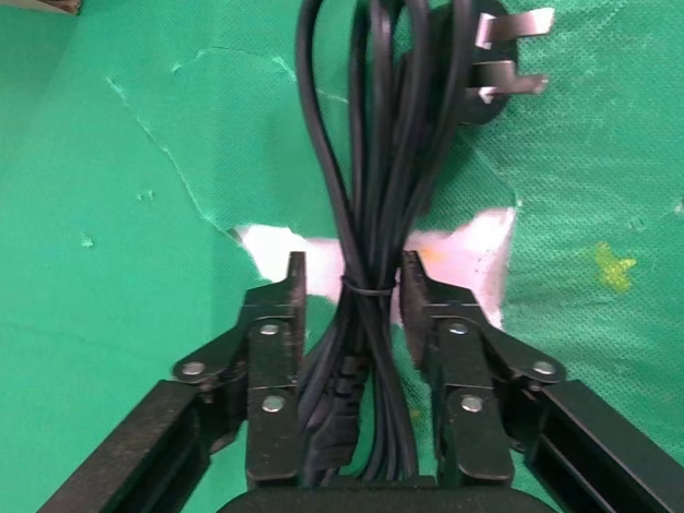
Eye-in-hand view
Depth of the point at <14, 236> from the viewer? Roughly 9.5 in.
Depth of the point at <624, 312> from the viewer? Roughly 6.7 in.
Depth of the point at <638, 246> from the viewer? Roughly 6.5 in.
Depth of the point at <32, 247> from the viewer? Roughly 9.5 in.
